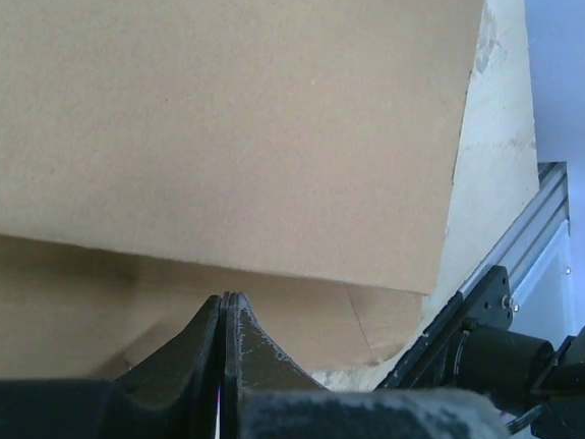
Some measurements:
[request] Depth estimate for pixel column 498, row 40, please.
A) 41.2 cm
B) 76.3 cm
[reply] A
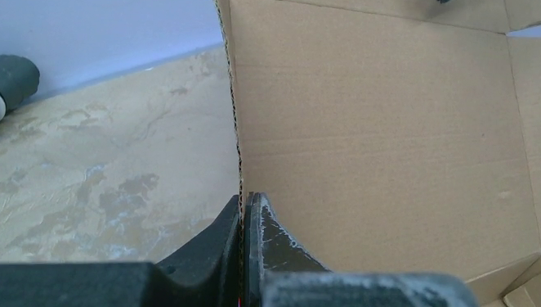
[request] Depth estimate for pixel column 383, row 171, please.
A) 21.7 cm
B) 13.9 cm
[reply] A
